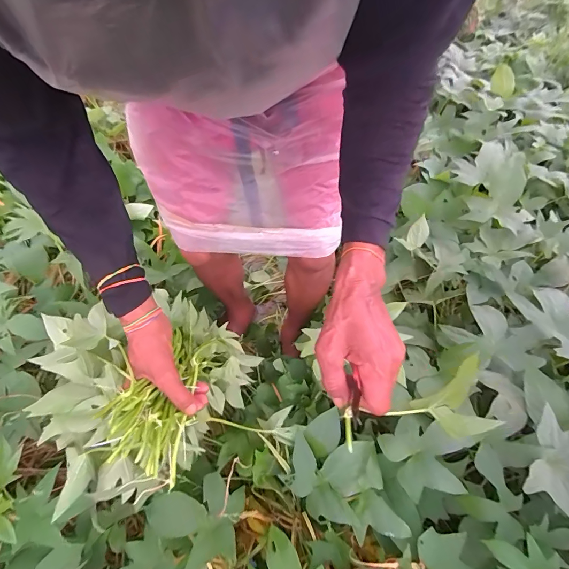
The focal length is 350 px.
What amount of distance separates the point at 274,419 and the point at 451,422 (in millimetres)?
304

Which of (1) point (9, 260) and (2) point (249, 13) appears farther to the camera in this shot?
(1) point (9, 260)

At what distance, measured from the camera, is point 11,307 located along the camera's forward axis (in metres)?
0.642

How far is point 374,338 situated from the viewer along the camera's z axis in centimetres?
33.3

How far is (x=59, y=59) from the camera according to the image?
0.247m

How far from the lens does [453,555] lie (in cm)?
49.4

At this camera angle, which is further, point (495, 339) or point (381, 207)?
point (495, 339)

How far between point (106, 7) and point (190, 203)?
374 millimetres

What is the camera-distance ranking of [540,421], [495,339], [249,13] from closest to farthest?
[249,13], [540,421], [495,339]

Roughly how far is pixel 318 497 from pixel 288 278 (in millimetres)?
406

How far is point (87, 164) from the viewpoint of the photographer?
1.248 feet

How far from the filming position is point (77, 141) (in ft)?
1.225

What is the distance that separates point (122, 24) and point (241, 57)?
0.268ft

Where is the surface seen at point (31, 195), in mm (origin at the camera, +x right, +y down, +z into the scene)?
(-261, -91, 359)

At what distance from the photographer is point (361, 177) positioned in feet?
1.131

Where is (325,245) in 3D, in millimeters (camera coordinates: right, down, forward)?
(70, -66, 588)

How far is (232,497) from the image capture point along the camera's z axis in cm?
51.5

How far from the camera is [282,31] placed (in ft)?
0.788

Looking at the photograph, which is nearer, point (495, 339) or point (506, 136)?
point (495, 339)

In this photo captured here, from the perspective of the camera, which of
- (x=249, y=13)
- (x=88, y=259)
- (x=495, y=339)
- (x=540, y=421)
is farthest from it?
(x=495, y=339)

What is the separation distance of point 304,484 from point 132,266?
1.353 feet

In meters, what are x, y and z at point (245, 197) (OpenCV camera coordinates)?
(-0.066, -0.148, 0.589)

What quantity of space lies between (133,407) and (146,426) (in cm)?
2.6
